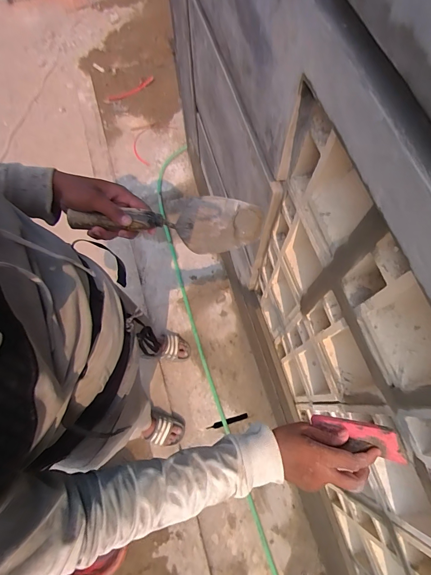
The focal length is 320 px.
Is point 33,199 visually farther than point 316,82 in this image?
Yes

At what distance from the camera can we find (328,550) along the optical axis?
1.182m

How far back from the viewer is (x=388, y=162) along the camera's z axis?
29.6cm

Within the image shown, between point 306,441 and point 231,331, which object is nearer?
point 306,441

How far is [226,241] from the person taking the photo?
504 millimetres

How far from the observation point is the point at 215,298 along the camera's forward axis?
168.0 cm

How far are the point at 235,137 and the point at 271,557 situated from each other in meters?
1.537

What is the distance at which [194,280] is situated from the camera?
1744mm

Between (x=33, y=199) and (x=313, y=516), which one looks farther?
(x=313, y=516)

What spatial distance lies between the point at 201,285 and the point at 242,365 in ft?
1.568

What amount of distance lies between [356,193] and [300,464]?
38.7cm

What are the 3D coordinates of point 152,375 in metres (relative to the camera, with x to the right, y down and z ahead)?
(-0.300, 0.418, 1.519)

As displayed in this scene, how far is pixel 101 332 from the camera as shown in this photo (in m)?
0.427

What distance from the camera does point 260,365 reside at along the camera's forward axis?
153.5 cm

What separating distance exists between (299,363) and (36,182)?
0.708 metres

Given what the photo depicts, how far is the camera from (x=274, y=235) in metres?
0.760

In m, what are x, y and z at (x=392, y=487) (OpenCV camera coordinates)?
(0.301, 0.339, 0.539)

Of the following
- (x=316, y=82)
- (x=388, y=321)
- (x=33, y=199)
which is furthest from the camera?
(x=33, y=199)

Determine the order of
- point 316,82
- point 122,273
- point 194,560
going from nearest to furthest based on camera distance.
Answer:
1. point 316,82
2. point 122,273
3. point 194,560

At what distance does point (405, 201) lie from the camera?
0.941 ft

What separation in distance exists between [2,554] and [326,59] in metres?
0.554

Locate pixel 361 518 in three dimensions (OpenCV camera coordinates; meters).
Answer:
(0.331, 0.524, 0.721)

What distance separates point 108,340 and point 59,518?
0.648 ft
